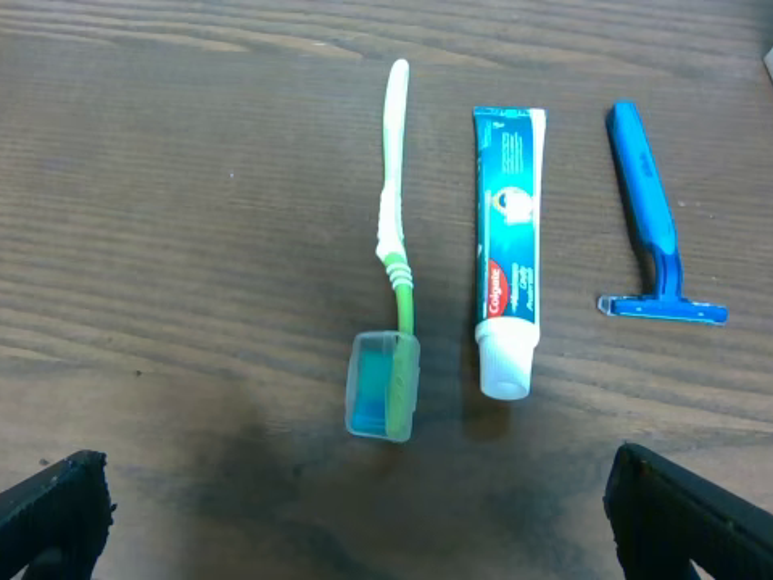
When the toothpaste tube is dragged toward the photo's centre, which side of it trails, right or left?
Right

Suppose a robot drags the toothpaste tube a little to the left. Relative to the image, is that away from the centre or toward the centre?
Toward the centre

